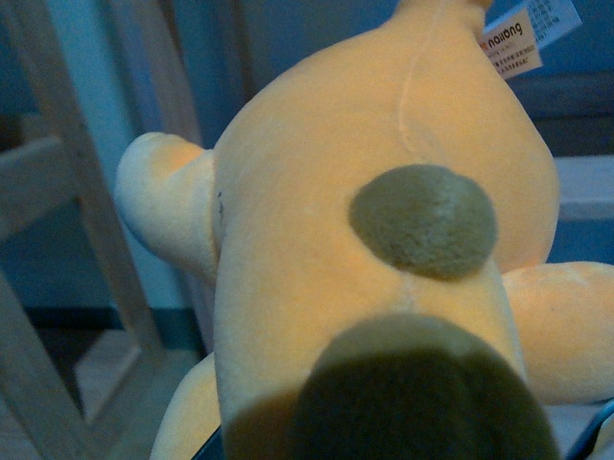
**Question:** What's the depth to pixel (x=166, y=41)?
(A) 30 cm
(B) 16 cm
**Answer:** (A) 30 cm

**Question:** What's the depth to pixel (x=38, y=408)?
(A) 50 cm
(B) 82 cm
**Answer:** (A) 50 cm

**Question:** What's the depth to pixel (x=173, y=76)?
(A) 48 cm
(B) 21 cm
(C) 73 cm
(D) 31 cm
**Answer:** (D) 31 cm

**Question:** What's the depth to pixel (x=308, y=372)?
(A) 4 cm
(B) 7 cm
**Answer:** (B) 7 cm

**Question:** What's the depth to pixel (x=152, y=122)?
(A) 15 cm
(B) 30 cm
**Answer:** (B) 30 cm

